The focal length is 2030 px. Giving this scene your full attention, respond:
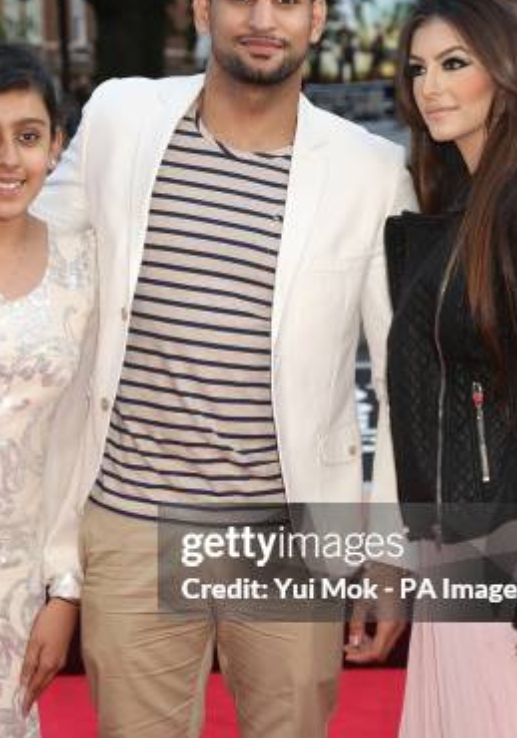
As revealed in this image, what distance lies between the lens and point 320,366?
3.72 metres

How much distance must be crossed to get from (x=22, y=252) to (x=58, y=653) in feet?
2.34

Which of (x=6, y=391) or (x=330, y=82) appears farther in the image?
(x=330, y=82)

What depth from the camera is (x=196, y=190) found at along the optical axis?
375cm

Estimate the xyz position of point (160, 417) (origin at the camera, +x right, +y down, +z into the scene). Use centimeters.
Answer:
(-18, 9, 367)

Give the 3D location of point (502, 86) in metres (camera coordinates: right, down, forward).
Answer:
(0.40, -0.46, 3.34)

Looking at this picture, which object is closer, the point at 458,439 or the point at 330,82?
the point at 458,439

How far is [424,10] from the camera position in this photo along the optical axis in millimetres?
3472

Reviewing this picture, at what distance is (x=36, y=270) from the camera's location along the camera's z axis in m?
3.57

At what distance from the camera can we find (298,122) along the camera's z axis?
12.5 feet

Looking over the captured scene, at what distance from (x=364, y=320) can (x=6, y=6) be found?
195 ft

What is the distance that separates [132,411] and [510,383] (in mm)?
763

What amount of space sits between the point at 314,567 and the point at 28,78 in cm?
105

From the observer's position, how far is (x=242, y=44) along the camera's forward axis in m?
3.71

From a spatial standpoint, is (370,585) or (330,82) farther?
(330,82)

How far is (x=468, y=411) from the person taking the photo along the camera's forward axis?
3.32 metres

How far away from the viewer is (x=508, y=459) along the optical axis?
3300 millimetres

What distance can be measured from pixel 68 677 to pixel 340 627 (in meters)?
2.74

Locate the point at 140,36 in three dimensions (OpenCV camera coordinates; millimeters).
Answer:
(-1170, -3302, 20142)

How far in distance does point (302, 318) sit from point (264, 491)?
0.32 meters

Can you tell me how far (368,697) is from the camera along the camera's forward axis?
6260mm
